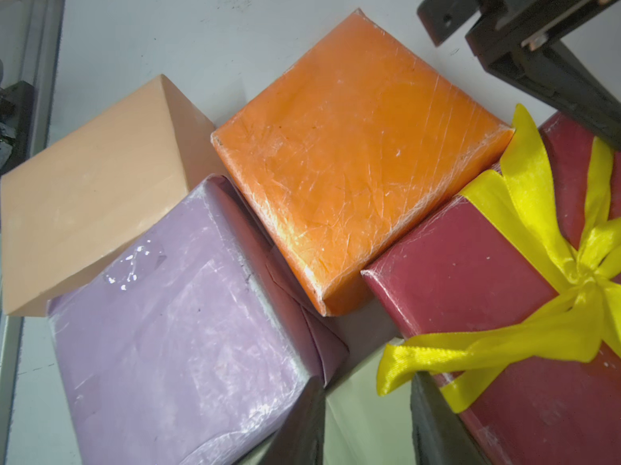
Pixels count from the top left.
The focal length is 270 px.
Would the horizontal pixel coordinate of the centre be smaller than that of the dark red gift box @ (452, 279)?
A. yes
B. no
-> A
After exchanging the two side halves of this picture, would the right half contain the part of the dark red gift box @ (452, 279)?
A. yes
B. no
-> B
